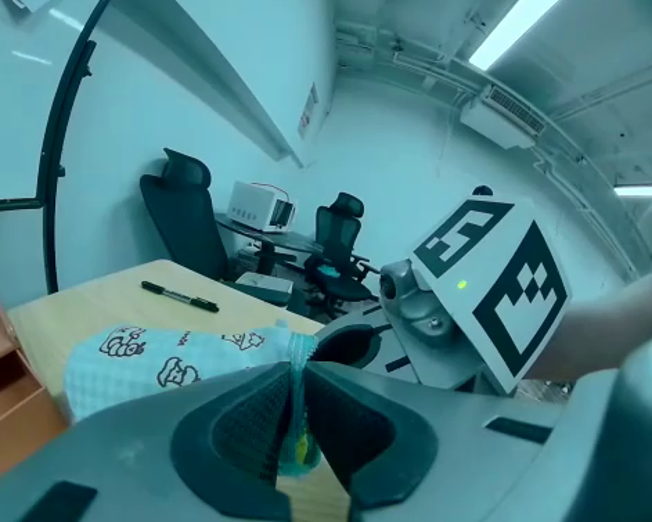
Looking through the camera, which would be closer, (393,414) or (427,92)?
(393,414)

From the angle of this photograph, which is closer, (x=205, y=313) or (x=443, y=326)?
(x=443, y=326)

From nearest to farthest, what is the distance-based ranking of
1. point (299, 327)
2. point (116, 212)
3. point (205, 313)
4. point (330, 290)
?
point (205, 313), point (299, 327), point (116, 212), point (330, 290)

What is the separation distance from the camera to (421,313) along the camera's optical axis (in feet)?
0.363

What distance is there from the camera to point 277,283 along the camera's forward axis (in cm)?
102.1

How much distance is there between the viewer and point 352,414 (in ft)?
0.231

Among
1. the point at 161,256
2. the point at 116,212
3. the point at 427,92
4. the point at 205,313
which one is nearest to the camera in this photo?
the point at 205,313

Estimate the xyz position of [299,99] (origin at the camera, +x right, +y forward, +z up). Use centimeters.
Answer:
(-19.0, 159.3, 146.2)

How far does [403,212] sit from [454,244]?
2.984 m

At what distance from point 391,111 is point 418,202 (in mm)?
1331

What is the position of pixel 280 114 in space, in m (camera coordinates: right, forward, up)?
(-0.312, 1.360, 1.117)

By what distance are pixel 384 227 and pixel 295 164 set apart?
4.800 feet

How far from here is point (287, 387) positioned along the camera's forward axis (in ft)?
0.305

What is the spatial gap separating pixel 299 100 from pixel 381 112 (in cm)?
150.6

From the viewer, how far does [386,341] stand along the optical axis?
0.123 metres

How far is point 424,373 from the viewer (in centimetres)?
8.9

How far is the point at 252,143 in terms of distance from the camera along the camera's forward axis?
4.643 feet

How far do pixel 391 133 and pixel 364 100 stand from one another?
59.9 cm

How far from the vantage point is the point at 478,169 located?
2.655m

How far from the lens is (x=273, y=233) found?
1249mm

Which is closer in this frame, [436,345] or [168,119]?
[436,345]

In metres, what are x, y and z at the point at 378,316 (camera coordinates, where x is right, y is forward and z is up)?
(0.039, 0.149, -0.040)

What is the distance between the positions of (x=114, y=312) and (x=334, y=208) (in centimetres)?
179.1
